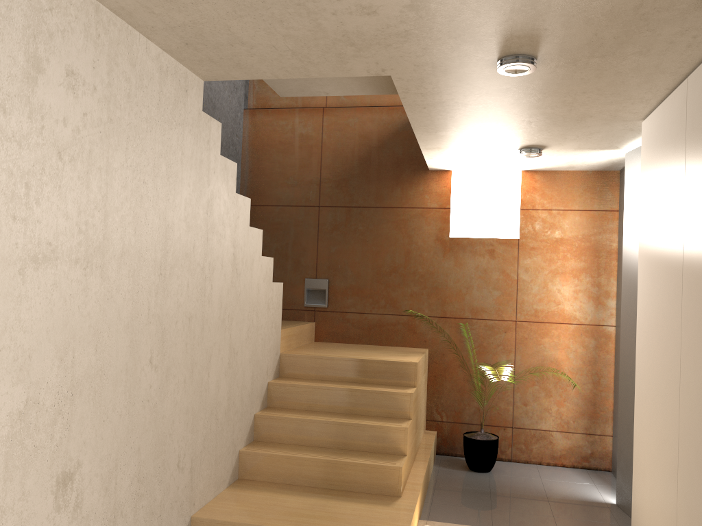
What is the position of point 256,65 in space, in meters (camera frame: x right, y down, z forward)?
(-0.46, -0.96, 2.95)

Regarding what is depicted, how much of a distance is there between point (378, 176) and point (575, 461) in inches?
118

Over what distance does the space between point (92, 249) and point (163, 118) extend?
0.80m

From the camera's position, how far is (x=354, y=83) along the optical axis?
4075 mm

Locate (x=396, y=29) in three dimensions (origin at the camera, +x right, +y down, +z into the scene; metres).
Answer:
(0.19, -0.95, 2.47)

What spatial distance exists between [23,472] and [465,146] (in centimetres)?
351

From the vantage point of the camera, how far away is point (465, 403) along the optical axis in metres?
5.32

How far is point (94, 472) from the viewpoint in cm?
240

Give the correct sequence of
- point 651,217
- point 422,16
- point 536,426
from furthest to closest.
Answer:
point 536,426 > point 651,217 > point 422,16

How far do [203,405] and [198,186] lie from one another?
47.1 inches

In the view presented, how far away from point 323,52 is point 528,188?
305 cm

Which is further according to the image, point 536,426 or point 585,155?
point 536,426

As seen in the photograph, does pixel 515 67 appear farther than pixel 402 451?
No

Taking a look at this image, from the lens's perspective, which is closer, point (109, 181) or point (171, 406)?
point (109, 181)

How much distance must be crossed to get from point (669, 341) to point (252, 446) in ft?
8.43

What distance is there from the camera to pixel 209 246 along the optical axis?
3360 millimetres

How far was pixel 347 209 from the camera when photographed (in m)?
5.60

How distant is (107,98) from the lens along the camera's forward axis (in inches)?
94.5

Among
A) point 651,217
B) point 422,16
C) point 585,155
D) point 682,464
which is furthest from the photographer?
point 585,155

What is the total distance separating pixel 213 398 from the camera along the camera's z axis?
3.48 metres

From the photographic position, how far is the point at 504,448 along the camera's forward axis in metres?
5.24

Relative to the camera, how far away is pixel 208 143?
10.8 feet

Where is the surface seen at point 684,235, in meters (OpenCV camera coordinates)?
(1.54, -0.13, 2.80)
